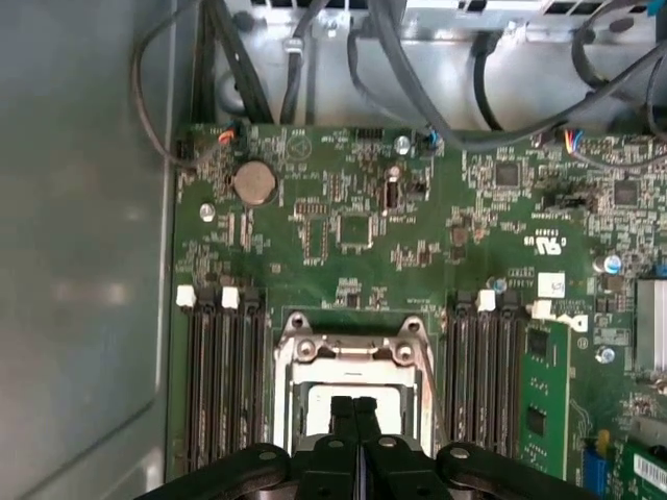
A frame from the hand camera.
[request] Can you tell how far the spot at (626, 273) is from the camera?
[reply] 0.198 metres, roughly.
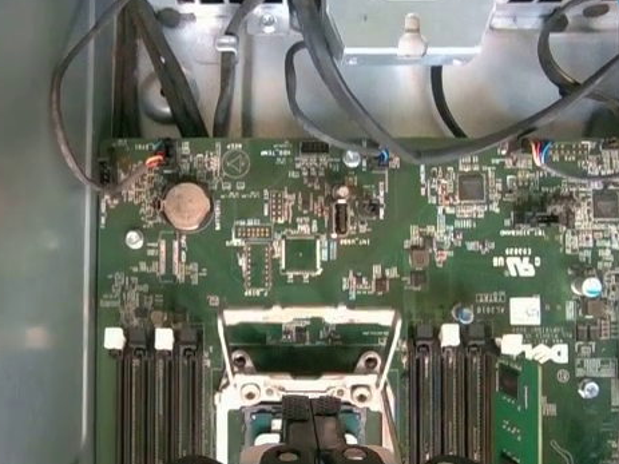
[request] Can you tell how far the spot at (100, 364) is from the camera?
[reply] 0.225 metres, roughly.
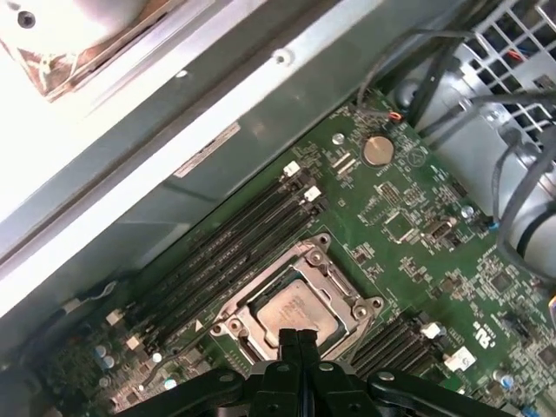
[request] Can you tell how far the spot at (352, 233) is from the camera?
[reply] 0.234 metres, roughly.
